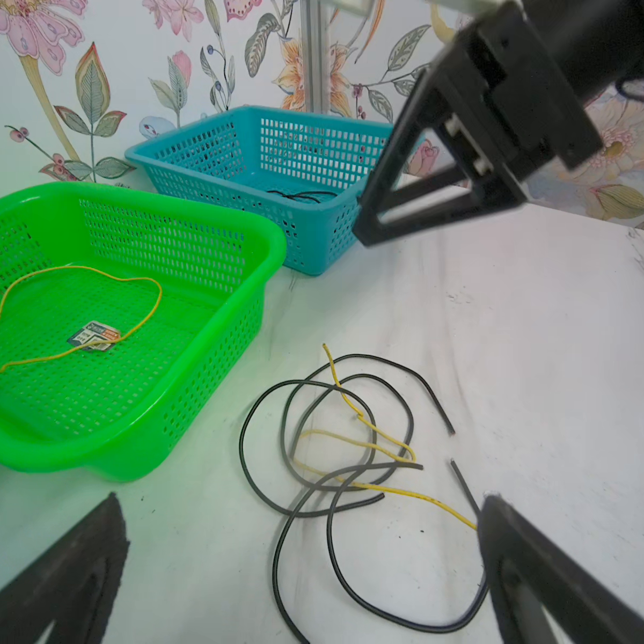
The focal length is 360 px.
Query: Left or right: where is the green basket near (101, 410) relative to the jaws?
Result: Left
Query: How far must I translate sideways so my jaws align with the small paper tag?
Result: Left: 22.1 centimetres
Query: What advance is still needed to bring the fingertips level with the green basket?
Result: 18.3 centimetres
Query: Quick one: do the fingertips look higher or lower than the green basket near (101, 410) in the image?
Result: Lower
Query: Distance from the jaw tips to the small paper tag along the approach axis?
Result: 27.3 centimetres
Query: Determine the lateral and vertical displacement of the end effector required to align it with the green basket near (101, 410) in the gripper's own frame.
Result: Left: 17.5 centimetres / down: 12.4 centimetres
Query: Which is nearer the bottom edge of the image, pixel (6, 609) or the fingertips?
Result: Pixel (6, 609)
